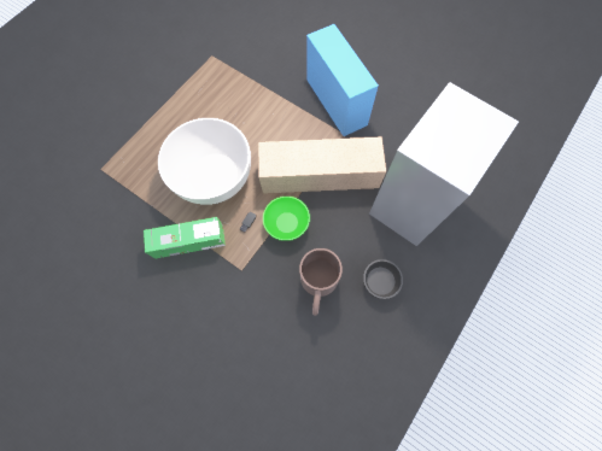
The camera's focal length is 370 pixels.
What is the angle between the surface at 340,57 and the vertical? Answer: 90°
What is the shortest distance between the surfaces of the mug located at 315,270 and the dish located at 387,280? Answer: 1.6 inches
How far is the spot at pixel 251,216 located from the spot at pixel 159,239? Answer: 6.5 inches
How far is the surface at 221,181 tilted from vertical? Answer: 90°
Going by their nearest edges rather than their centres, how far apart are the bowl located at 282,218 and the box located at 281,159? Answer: 0.8 inches
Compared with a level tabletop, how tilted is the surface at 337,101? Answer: 90°
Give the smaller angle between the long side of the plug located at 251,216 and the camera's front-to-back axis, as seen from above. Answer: 32°
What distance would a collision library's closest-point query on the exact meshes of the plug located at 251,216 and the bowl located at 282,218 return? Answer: 1.0 inches
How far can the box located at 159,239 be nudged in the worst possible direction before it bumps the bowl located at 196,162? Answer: 1.0 inches
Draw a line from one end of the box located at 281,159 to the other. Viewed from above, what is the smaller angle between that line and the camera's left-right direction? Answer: 3°
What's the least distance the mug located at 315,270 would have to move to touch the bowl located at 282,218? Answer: 1.7 inches
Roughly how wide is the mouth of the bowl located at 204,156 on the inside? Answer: 6.2 inches
